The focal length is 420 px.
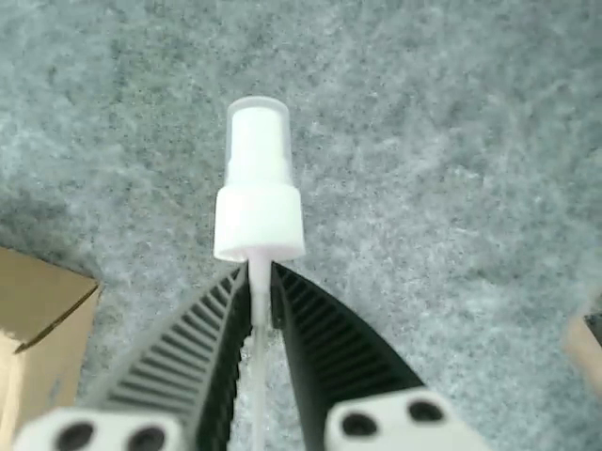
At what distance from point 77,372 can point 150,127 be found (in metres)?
0.117

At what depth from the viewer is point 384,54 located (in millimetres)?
155

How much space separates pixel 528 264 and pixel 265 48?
0.447 feet

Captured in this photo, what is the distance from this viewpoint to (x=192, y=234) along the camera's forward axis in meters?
0.182

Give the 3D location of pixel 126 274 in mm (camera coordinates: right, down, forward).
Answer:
(-77, 20, 190)

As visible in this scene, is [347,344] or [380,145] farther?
[380,145]

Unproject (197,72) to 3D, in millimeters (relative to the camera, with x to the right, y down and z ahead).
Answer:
(-39, -60, 161)

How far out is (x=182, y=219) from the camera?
180 millimetres

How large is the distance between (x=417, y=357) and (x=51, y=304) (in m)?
0.154

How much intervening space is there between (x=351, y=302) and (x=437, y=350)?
0.047 meters

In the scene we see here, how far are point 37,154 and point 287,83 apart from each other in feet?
0.350

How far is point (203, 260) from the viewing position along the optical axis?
186 millimetres

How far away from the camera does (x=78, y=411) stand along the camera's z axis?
7.6 centimetres

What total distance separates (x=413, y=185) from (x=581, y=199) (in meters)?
0.065

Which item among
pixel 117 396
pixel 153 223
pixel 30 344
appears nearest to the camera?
pixel 117 396

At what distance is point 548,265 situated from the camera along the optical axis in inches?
6.93

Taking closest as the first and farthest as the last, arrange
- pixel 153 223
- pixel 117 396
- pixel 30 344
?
pixel 117 396 → pixel 30 344 → pixel 153 223

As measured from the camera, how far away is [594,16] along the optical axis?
0.146m

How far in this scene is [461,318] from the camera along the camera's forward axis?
0.187m

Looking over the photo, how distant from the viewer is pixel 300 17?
153 millimetres

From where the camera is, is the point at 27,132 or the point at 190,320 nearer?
the point at 190,320

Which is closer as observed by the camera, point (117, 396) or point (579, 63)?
point (117, 396)

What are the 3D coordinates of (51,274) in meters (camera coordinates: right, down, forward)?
(-0.103, 0.018, 0.177)
